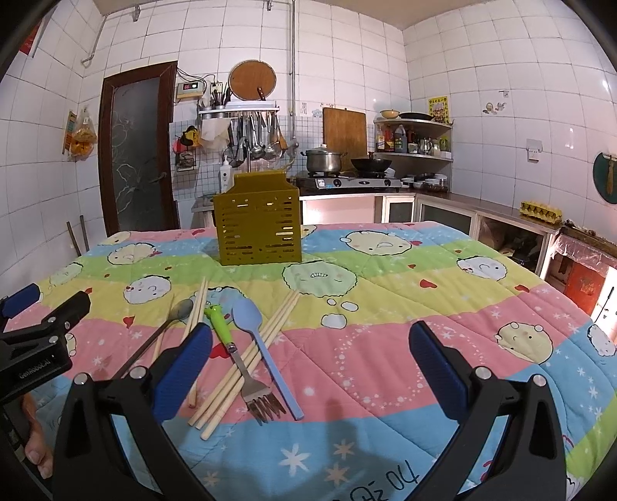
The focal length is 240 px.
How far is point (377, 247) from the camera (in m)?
0.468
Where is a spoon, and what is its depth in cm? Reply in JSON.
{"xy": [181, 310], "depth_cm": 27.4}
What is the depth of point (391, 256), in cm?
42.1
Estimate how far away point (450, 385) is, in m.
0.062
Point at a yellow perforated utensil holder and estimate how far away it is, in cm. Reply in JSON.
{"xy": [258, 214], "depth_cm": 39.6}
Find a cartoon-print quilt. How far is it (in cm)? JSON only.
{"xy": [373, 430], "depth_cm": 13.1}
